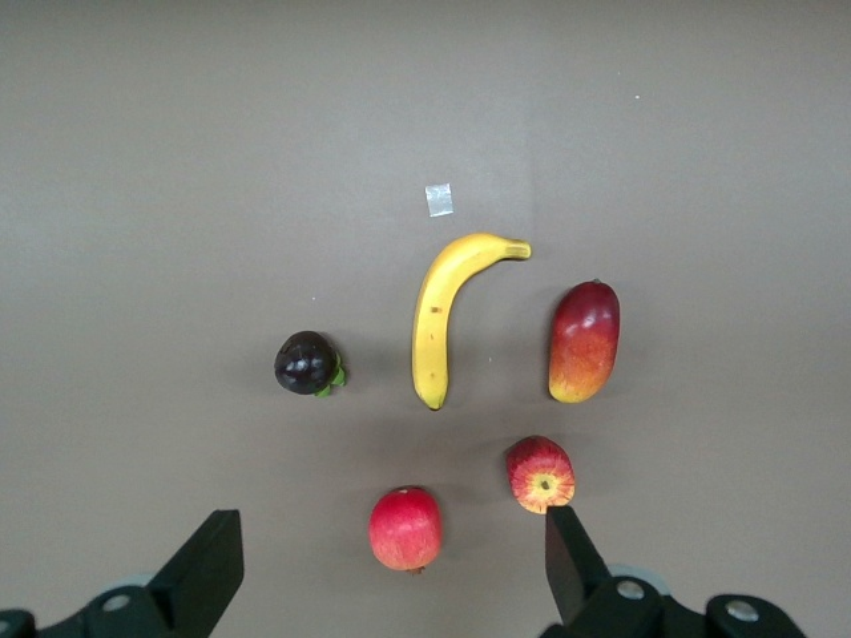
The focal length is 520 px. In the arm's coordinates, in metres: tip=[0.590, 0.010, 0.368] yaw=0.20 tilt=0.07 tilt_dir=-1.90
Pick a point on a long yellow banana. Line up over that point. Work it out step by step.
Long yellow banana: pixel (439, 311)
Going straight down, the gripper lands at: (432, 336)
Gap right in the picture ≈ 0.007 m
Gap up in the picture ≈ 0.023 m
Picture right, in the arm's axes = (cos(yaw), sin(yaw)) = (cos(0.20), sin(0.20)) = (0.980, 0.199)
Picture up, in the arm's axes = (-sin(yaw), cos(yaw)) = (-0.199, 0.980)
Move = gap right × picture right + gap up × picture up = 0.007 × (0.980, 0.199) + 0.023 × (-0.199, 0.980) = (0.002, 0.024) m
New position = tip + move = (0.590, 0.010) + (0.002, 0.024) = (0.592, 0.034) m
Length of the move = √(0.002² + 0.024²) = 0.024 m
Lined up to begin with (within 0.02 m)? 0.024 ≥ 0.02, so no
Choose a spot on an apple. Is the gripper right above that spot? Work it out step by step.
Apple: pixel (540, 472)
Going straight down, the gripper lands at: (432, 336)
Gap right in the picture ≈ 0.102 m
Gap up in the picture ≈ -0.131 m
Picture right, in the arm's axes = (cos(yaw), sin(yaw)) = (cos(0.20), sin(0.20)) = (0.980, 0.199)
Picture up, in the arm's axes = (-sin(yaw), cos(yaw)) = (-0.199, 0.980)
Move = gap right × picture right + gap up × picture up = 0.102 × (0.980, 0.199) + (-0.131) × (-0.199, 0.980) = (0.126, -0.108) m
New position = tip + move = (0.590, 0.010) + (0.126, -0.108) = (0.716, -0.098) m
Length of the move = √(0.126² + (-0.108)²) = 0.166 m
Lined up (within 0.02 m)? 0.166 ≥ 0.02, so no
